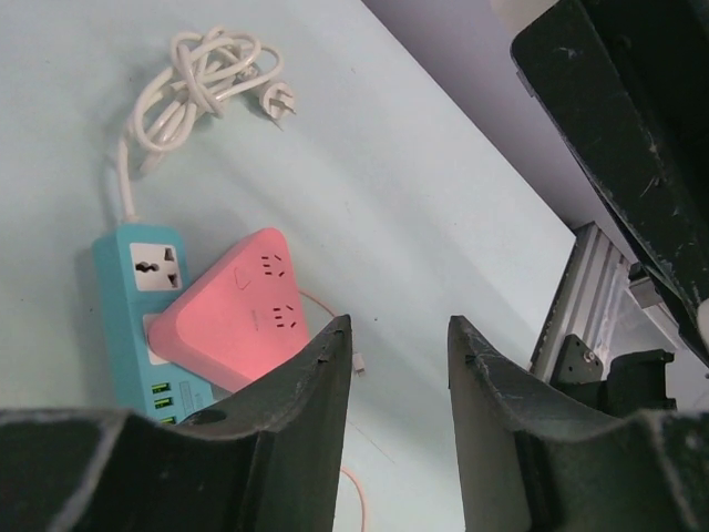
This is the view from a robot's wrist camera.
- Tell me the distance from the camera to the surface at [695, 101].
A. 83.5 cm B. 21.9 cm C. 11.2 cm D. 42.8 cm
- C
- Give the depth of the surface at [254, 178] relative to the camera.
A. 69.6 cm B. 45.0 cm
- B
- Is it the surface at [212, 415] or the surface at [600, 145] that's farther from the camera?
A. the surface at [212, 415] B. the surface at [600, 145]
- B
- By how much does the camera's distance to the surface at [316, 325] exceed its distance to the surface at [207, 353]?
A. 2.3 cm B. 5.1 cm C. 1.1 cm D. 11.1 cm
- D
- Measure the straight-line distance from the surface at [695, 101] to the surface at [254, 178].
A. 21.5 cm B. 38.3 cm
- B
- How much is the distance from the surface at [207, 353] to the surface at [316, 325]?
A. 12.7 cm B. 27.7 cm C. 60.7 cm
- A
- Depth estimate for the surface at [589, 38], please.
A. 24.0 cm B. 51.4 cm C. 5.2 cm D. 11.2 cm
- D
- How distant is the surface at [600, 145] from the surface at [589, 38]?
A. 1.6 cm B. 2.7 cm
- B
